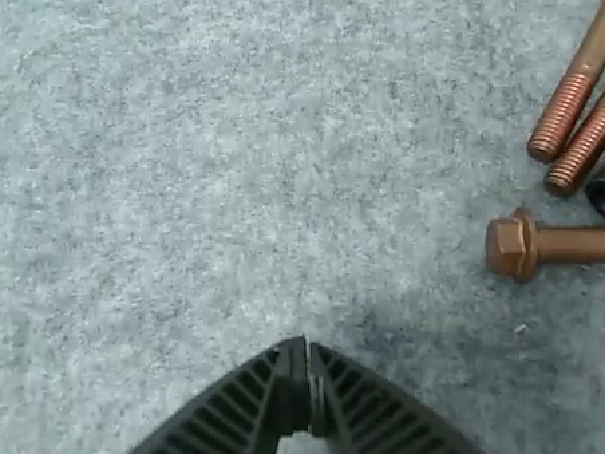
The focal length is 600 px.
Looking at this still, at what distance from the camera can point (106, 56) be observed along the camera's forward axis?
0.21 metres

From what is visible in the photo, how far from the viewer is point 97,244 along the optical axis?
186mm

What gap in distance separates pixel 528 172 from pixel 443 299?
4.7cm

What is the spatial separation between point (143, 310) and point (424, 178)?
91 mm

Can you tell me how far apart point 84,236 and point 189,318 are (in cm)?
4.3

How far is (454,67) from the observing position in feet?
0.63

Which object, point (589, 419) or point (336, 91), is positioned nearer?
point (589, 419)

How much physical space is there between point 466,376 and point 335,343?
3.6 cm

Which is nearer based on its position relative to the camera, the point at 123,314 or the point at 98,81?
the point at 123,314

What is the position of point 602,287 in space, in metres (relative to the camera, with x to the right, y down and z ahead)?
(0.082, 0.016, 0.159)

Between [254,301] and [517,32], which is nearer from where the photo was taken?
[254,301]

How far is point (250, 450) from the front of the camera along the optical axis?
9.5cm

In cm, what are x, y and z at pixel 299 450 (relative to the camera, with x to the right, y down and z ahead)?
(-0.1, 5.8, 15.4)

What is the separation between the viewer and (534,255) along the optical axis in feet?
0.50

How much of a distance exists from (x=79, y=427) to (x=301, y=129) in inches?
4.22

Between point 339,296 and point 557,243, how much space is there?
0.197 feet

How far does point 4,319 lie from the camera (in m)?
0.18

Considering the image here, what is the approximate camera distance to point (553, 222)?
0.17m

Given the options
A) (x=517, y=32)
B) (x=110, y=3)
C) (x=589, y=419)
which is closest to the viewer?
(x=589, y=419)

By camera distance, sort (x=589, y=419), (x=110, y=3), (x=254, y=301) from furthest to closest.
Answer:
(x=110, y=3)
(x=254, y=301)
(x=589, y=419)

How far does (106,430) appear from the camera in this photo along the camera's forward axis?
0.16 meters

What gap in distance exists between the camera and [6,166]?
202mm

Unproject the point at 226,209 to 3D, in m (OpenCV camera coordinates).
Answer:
(-0.023, -0.005, 0.185)
